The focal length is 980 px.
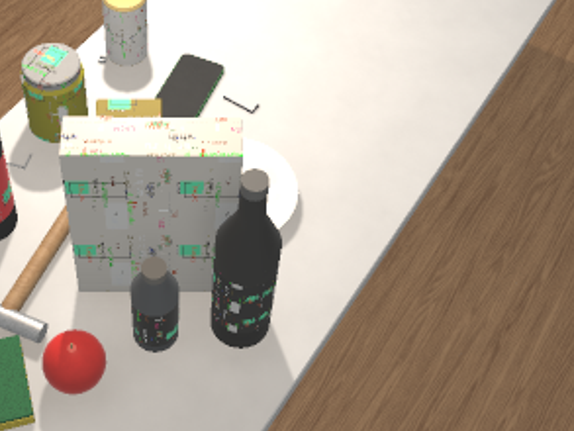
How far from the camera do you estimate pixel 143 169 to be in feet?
3.476

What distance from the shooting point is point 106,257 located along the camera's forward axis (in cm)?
119.9

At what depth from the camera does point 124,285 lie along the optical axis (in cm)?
125.5

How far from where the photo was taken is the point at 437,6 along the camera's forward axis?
5.371 ft

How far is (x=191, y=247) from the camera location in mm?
1193

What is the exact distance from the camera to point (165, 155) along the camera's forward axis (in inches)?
41.07

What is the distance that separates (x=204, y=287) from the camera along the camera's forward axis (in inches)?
50.04

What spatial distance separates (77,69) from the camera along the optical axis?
1.316 metres

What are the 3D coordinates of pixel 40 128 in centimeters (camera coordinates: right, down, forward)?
(-35.2, -12.4, 137.1)

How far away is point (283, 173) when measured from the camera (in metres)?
1.386
